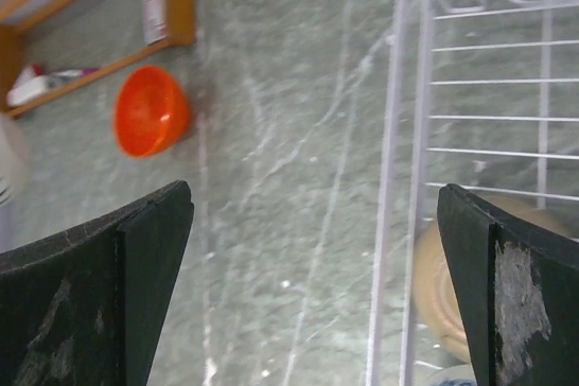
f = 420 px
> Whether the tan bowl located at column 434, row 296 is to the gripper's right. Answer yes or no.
Yes.
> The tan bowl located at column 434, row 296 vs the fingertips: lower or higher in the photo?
Lower.
